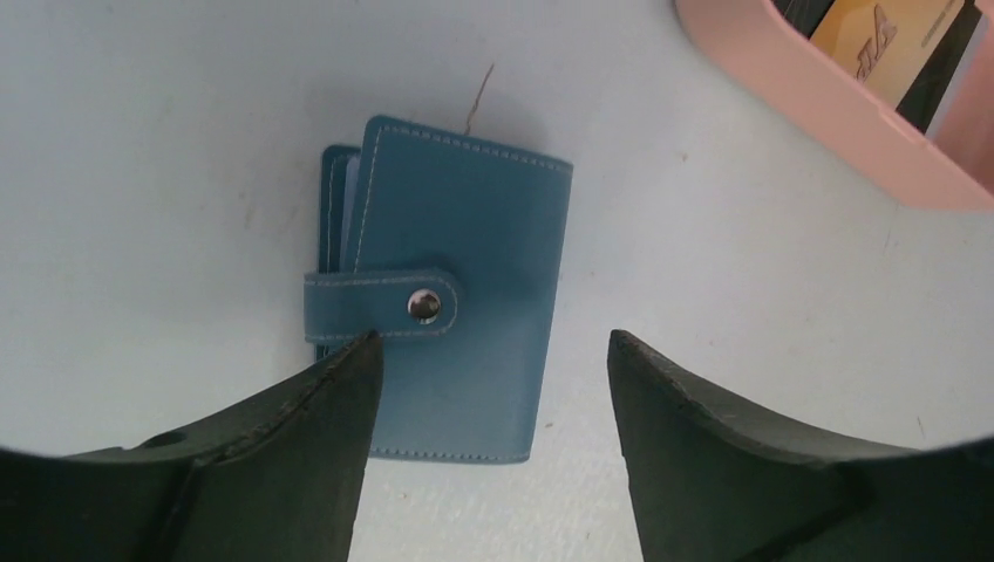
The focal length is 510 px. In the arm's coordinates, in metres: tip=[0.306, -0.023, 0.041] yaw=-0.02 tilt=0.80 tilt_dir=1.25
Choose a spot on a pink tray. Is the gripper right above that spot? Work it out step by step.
Pink tray: pixel (937, 175)
Where the gripper would land: (483, 333)
Offset right in the picture ≈ 0.177 m
Offset up in the picture ≈ 0.054 m
Picture right, in the arm's axes = (cos(yaw), sin(yaw)) = (cos(-0.02), sin(-0.02)) = (1.000, -0.020)
Picture up, in the arm's axes = (-sin(yaw), cos(yaw)) = (0.020, 1.000)
Move = offset right × picture right + offset up × picture up = 0.177 × (1.000, -0.020) + 0.054 × (0.020, 1.000) = (0.178, 0.050) m
Goal = tip + move = (0.306, -0.023) + (0.178, 0.050) = (0.484, 0.027) m
Length of the move = √(0.178² + 0.050²) = 0.185 m
Lined up (within 0.02 m)? 0.185 ≥ 0.02, so no
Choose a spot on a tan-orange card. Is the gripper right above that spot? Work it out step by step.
Tan-orange card: pixel (878, 35)
Where the gripper would land: (483, 333)
Offset right in the picture ≈ 0.169 m
Offset up in the picture ≈ 0.110 m
Picture right, in the arm's axes = (cos(yaw), sin(yaw)) = (cos(-0.02), sin(-0.02)) = (1.000, -0.020)
Picture up, in the arm's axes = (-sin(yaw), cos(yaw)) = (0.020, 1.000)
Move = offset right × picture right + offset up × picture up = 0.169 × (1.000, -0.020) + 0.110 × (0.020, 1.000) = (0.171, 0.107) m
Goal = tip + move = (0.306, -0.023) + (0.171, 0.107) = (0.477, 0.084) m
Length of the move = √(0.171² + 0.107²) = 0.202 m
Lined up (within 0.02 m)? 0.202 ≥ 0.02, so no
